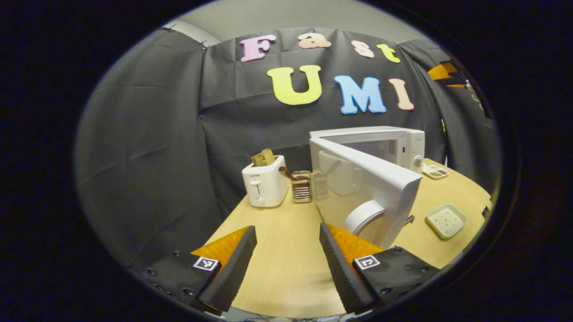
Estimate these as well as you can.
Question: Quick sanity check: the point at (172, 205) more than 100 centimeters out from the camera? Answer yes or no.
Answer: No

